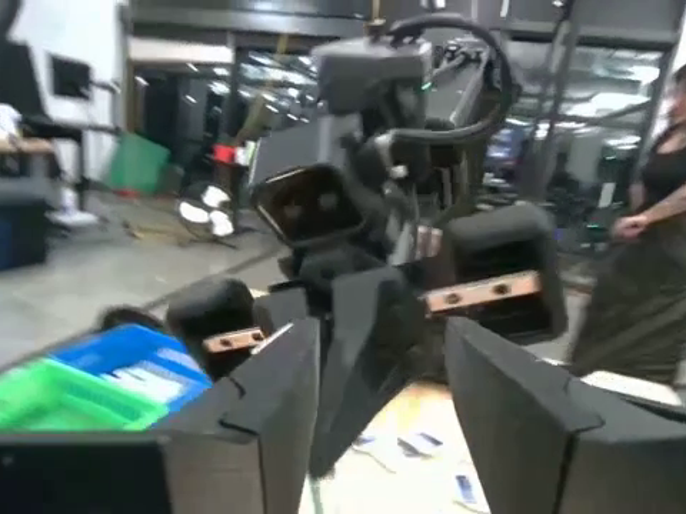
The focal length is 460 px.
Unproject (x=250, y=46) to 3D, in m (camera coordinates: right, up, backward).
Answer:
(-0.987, 2.256, -4.955)

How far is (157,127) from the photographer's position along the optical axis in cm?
528.5

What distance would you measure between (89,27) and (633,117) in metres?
5.18

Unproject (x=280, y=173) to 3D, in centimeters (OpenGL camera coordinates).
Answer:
(-2.7, 3.6, -19.8)

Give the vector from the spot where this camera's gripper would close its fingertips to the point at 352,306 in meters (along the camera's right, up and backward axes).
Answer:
(-0.006, 0.000, -0.080)

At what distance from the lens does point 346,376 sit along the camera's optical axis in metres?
0.17

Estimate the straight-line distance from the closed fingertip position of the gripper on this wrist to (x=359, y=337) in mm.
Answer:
73

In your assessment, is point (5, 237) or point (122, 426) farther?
point (5, 237)

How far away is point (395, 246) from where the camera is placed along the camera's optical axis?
0.23 metres

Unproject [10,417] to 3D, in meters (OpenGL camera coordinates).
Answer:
(-0.307, -0.149, -0.422)

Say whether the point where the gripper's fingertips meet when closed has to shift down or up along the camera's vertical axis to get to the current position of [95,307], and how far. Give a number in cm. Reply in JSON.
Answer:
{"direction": "down", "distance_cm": 29.0}

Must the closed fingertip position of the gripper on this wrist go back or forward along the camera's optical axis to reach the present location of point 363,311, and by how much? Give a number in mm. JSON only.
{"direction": "forward", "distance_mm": 77}

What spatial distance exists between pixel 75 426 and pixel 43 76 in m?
4.37

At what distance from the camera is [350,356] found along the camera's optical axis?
177 millimetres

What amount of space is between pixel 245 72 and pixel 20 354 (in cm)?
379.4

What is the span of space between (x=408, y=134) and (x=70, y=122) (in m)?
4.58

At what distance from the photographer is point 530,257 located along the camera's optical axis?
183 millimetres

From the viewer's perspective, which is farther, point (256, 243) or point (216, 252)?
point (256, 243)

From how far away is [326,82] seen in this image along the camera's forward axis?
0.789 feet

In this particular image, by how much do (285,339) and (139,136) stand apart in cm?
594.0

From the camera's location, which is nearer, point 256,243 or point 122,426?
point 122,426

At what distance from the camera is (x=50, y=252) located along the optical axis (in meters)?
3.66

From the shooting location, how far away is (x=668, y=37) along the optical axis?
3.96 m

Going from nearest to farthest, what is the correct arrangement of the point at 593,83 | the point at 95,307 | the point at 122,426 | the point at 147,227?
1. the point at 122,426
2. the point at 95,307
3. the point at 593,83
4. the point at 147,227

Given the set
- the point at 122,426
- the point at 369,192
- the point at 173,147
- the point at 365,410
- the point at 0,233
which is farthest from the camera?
the point at 173,147

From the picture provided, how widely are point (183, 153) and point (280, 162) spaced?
5544 mm

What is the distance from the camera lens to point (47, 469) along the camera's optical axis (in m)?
0.04
